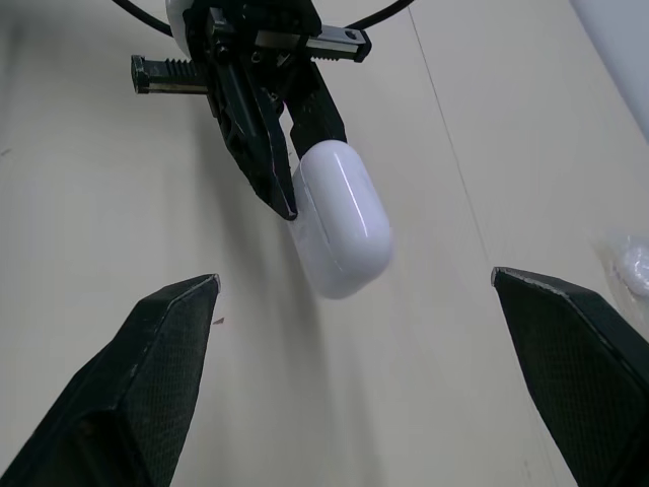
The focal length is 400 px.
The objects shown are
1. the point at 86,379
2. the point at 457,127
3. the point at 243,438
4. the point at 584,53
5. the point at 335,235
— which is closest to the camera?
the point at 86,379

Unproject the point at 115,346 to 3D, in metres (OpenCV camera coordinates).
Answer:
(-0.035, 0.017, 0.065)

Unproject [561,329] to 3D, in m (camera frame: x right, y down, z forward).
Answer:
(0.044, 0.016, 0.074)

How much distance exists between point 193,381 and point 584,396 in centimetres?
7.4

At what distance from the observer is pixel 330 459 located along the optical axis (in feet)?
0.722

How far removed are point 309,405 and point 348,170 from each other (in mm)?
151

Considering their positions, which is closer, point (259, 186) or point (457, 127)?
point (259, 186)

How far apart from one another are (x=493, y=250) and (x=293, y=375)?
215 mm

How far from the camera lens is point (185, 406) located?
3.04 inches

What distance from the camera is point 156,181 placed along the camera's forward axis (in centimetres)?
24.5

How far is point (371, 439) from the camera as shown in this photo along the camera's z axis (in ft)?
0.771

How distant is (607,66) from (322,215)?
721 mm

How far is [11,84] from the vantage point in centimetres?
23.5

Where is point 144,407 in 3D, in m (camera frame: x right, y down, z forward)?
(-0.029, 0.026, 0.062)

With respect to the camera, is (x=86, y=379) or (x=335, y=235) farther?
(x=335, y=235)

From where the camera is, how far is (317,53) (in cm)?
17.4

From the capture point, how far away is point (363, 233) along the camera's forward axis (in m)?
0.122

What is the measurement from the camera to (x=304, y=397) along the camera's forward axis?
229 millimetres

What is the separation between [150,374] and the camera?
0.063m

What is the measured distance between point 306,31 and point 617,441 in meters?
0.160

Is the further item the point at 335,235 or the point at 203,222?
the point at 203,222

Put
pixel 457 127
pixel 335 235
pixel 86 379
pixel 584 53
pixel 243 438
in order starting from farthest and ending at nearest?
pixel 584 53 > pixel 457 127 > pixel 243 438 > pixel 335 235 > pixel 86 379

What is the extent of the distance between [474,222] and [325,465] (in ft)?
0.773
